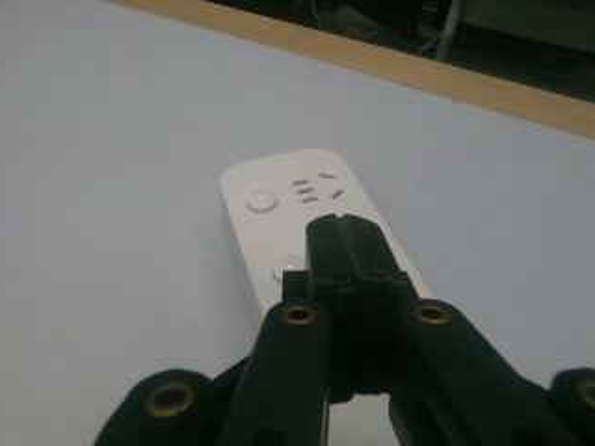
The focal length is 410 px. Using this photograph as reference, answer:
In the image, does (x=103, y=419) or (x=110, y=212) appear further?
(x=110, y=212)

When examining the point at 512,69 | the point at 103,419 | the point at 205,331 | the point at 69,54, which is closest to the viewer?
the point at 103,419

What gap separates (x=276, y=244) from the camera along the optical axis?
0.574 ft

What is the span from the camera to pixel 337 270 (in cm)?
7.9

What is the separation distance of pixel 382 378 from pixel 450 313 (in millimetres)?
19

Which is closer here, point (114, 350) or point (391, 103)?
point (114, 350)

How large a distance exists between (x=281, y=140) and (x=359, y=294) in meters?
0.213

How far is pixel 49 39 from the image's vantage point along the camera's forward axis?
0.357 meters

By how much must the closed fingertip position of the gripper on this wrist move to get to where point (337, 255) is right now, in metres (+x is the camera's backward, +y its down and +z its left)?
(0.029, 0.000, 0.000)

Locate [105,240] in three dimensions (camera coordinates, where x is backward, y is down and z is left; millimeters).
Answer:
(-211, 9, 101)

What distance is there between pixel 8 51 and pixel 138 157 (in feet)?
0.647

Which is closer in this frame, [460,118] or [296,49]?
[460,118]

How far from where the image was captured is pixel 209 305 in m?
0.189

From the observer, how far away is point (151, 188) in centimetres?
23.9

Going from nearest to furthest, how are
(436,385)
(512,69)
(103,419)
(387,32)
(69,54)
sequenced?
1. (436,385)
2. (103,419)
3. (69,54)
4. (512,69)
5. (387,32)

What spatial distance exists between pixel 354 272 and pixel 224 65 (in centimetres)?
30.6

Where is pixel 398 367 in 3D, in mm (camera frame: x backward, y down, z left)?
(-72, 26, -18)

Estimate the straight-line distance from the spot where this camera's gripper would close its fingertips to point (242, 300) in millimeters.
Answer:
92

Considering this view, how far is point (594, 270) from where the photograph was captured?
215 mm

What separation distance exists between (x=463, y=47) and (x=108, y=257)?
1840mm

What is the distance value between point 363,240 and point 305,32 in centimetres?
37.4

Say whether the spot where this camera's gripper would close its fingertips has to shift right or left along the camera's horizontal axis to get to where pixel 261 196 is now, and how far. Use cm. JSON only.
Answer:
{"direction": "left", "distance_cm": 2.5}

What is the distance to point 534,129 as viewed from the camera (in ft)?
0.979

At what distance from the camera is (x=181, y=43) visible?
1.190 feet

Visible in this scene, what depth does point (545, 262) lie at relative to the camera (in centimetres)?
21.7

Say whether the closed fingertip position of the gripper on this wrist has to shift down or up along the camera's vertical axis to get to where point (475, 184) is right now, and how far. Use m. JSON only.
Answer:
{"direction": "up", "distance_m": 0.030}

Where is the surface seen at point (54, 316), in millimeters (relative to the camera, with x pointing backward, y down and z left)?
(-181, 42, 110)
